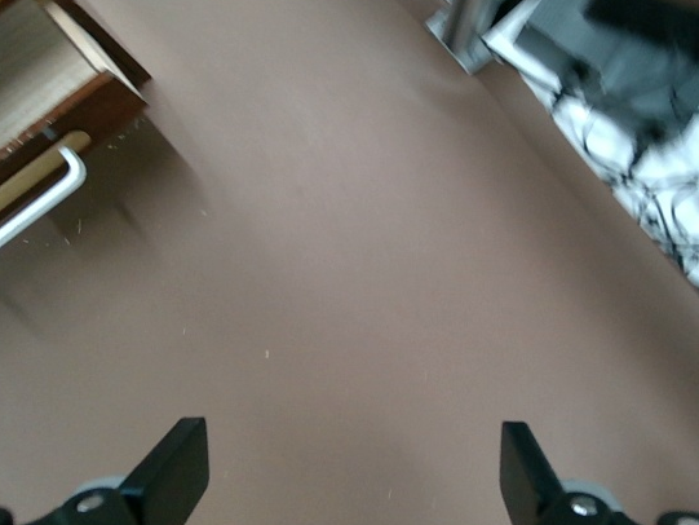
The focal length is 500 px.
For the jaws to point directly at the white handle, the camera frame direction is up.
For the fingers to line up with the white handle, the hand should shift 28 cm left.
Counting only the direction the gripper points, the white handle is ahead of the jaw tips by 30 cm.
